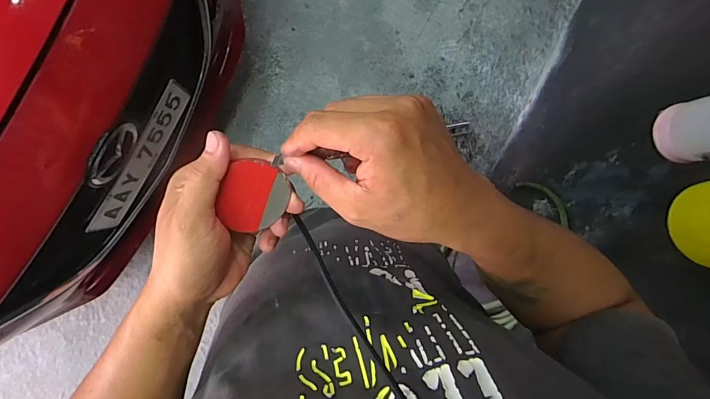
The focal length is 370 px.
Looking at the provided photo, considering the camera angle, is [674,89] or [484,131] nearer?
[674,89]

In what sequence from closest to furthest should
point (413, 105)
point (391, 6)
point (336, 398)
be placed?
point (413, 105) → point (336, 398) → point (391, 6)

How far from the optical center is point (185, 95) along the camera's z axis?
36.87 inches

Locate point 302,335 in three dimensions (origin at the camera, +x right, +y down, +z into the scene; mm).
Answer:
(-43, 111, 303)

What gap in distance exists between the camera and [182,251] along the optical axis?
9.61 inches

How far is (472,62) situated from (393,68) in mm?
317

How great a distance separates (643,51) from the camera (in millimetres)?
1037

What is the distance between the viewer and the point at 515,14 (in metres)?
1.50

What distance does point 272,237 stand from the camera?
11.49 inches

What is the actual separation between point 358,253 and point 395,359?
13.7 centimetres

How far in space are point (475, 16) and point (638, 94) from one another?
74.7 centimetres

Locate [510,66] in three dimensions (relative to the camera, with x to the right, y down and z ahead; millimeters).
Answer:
(621, -534, 1483)

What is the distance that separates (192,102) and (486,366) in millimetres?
982

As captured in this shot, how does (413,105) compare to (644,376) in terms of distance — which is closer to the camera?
(413,105)

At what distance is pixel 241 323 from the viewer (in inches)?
13.41

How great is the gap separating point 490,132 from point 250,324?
1.34 metres

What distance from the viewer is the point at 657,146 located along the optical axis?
536 mm

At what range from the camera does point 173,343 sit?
0.946ft

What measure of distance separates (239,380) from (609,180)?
92.5 cm

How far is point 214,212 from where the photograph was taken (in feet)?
0.84

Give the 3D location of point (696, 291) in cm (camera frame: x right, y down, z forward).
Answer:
(57.7, 15.7, 62.8)

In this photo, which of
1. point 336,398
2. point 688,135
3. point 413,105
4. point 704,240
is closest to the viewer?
point 413,105

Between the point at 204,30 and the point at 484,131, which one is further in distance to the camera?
the point at 484,131
